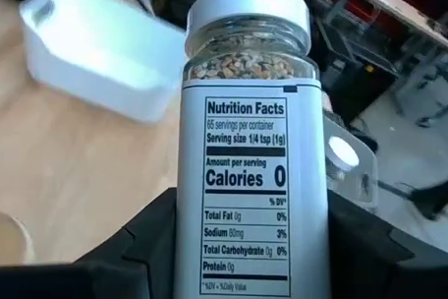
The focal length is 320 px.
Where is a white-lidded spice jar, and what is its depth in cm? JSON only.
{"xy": [251, 278], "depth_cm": 8.0}
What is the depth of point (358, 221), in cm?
7.9
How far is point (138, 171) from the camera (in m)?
0.384
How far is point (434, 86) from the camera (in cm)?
383.2
